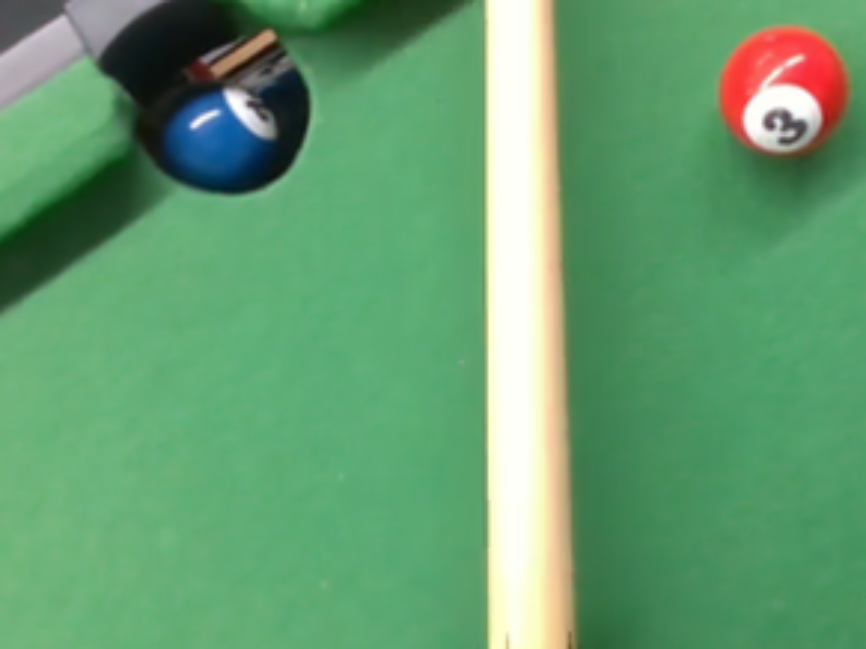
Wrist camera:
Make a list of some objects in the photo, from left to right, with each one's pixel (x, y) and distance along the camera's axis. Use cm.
1. blue billiard ball: [230, 138]; 28.0 cm
2. red billiard ball: [784, 90]; 26.0 cm

